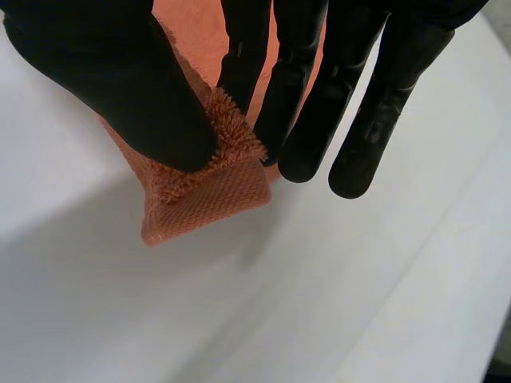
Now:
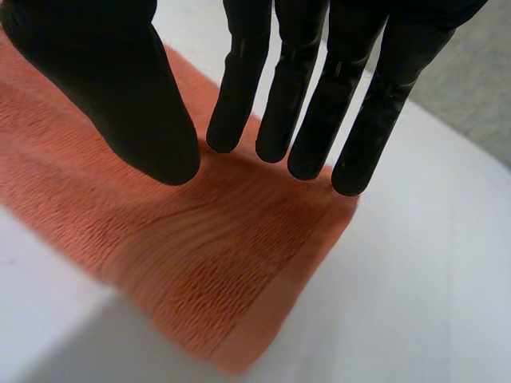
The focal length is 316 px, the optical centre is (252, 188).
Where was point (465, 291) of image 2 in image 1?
[467, 203]
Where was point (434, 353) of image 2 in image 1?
[428, 221]
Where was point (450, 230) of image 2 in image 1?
[478, 164]
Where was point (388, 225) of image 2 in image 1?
[432, 142]
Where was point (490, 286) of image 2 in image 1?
[487, 208]
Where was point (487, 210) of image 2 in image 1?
out of view
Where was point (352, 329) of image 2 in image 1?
[385, 188]
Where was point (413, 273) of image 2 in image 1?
[436, 177]
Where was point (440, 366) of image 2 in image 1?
[428, 228]
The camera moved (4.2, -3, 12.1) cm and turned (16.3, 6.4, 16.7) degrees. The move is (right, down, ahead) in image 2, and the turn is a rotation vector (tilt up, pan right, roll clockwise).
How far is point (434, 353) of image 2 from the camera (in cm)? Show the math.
Match in image 1: (428, 221)
Lens distortion: small
Corrected for the turn = (428, 221) rotated by (-16.3, -6.4, -16.7) degrees = (407, 263)
Shift in y = 263 − 353 = -90 px
Pixels from centre = 263 − 188 = 75 px
Depth = (focal length × move down − pixels from centre × move ahead) ÷ shift = (316 × (-3) − 75 × 12.1) ÷ (-90) = (-948 − 907.5) ÷ (-90) = -1855.5 ÷ (-90) = 20.6 cm
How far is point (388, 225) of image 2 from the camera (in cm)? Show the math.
Match in image 1: (432, 142)
Lens distortion: small
Corrected for the turn = (432, 142) rotated by (-16.3, -6.4, -16.7) degrees = (379, 190)
Shift in y = 190 − 225 = -35 px
Pixels from centre = 190 − 188 = 2 px
Depth = (focal length × move down − pixels from centre × move ahead) ÷ shift = (316 × (-3) − 2 × 12.1) ÷ (-35) = (-948 − 24.2) ÷ (-35) = -972.2 ÷ (-35) = 27.8 cm
